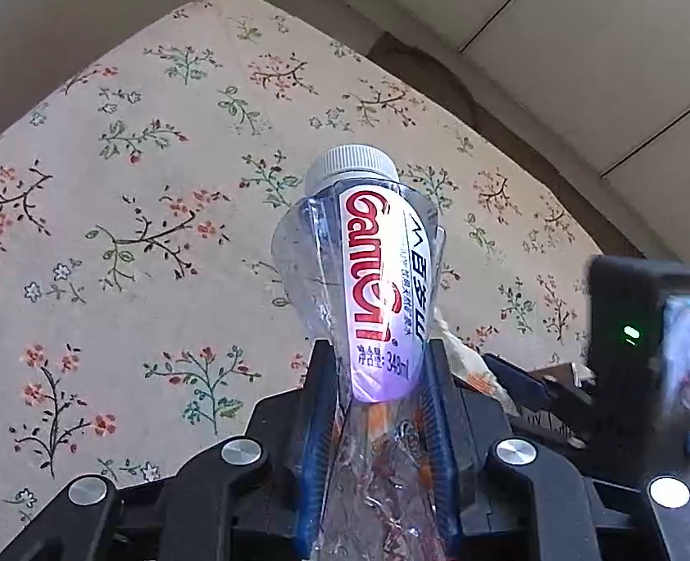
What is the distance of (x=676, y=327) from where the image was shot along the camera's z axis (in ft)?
0.479

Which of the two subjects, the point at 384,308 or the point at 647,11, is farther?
the point at 647,11

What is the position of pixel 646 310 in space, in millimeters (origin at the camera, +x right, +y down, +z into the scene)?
(95, 11, 141)

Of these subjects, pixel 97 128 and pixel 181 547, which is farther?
pixel 97 128

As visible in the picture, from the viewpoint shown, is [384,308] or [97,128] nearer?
[384,308]

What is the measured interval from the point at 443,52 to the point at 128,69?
2.506 feet

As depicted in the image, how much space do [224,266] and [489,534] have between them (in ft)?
0.736

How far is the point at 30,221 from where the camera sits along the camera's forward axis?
0.732ft

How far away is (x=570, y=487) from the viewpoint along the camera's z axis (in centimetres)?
6.8

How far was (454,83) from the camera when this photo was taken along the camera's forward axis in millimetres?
948

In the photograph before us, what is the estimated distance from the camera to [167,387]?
9.05 inches

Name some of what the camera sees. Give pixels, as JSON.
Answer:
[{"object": "crushed clear plastic bottle", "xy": [375, 302]}]

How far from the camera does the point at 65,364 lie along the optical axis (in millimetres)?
208

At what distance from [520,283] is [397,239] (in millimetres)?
280

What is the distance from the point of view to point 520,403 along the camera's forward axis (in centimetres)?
26.4

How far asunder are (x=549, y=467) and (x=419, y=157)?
32.5 centimetres

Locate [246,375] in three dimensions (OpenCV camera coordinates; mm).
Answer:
(-50, 48, 252)

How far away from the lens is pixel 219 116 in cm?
30.6
